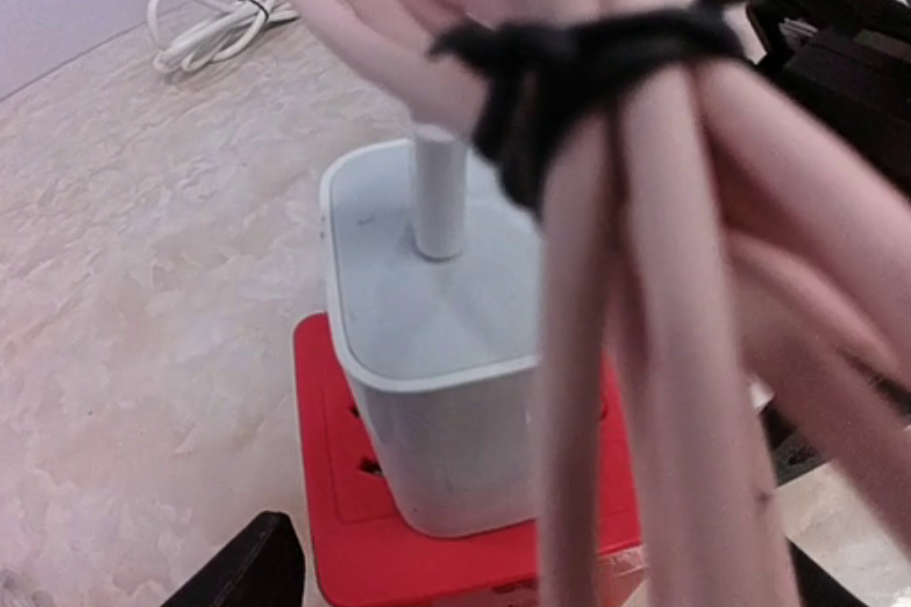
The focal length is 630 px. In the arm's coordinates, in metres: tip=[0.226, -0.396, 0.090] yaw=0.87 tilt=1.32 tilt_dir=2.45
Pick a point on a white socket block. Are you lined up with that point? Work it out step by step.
White socket block: at (411, 388)
Spot straight below the gripper: (502, 541)
Offset right in the image ≈ -0.010 m
Offset up in the image ≈ 0.005 m
Image right, in the arm's axes = (cos(yaw), sin(yaw)) = (cos(0.87), sin(0.87)) = (0.645, 0.764)
Image up, in the arm's axes = (-sin(yaw), cos(yaw)) = (-0.764, 0.645)
Move = offset right × image right + offset up × image up = -0.010 × (0.645, 0.764) + 0.005 × (-0.764, 0.645) = (-0.010, -0.004) m
Goal = tip + move = (0.226, -0.396) + (-0.010, -0.004) = (0.216, -0.400) m
Distance to move = √((-0.010)² + (-0.004)²) = 0.011 m
Lined up (within 0.02 m)? 0.011 < 0.02, so yes
